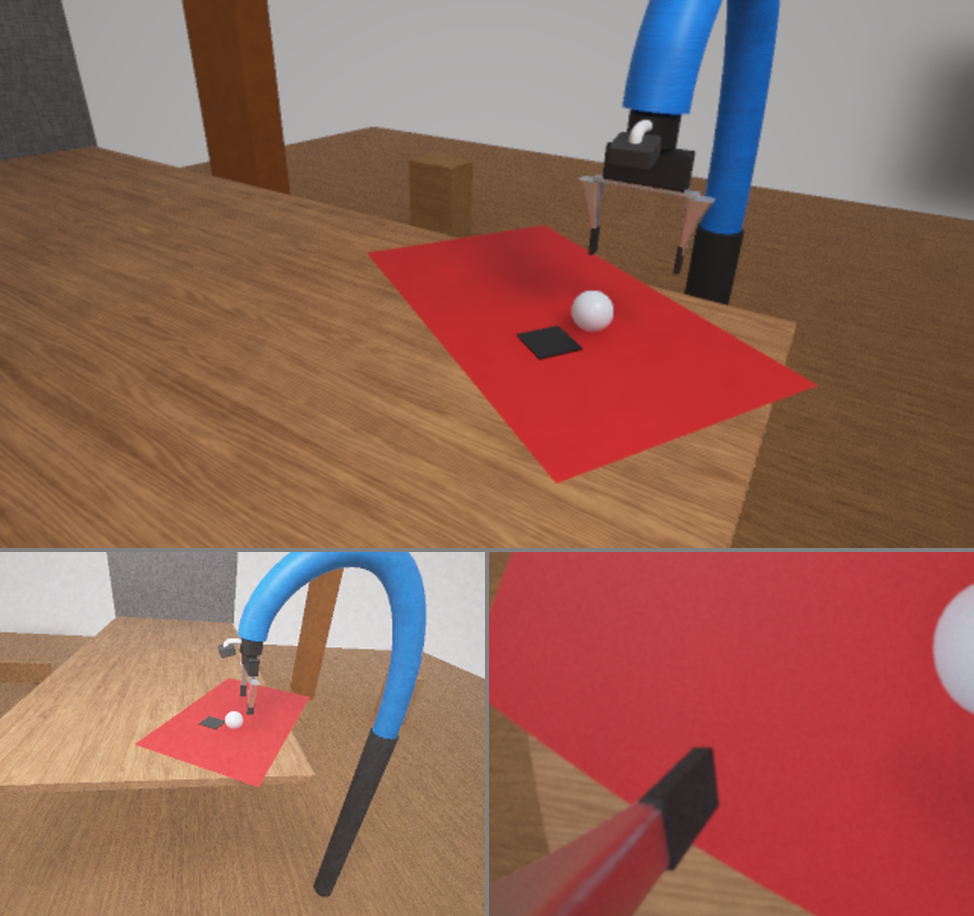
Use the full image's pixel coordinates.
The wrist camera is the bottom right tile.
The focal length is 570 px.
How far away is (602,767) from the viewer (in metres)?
0.304

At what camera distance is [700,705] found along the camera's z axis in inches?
10.88

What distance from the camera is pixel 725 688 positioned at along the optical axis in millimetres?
270

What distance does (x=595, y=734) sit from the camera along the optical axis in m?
0.298

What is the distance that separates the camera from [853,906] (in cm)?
28.9

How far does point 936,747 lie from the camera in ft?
0.821

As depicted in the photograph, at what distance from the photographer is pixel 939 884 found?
0.892ft

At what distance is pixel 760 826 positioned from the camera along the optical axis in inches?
11.34
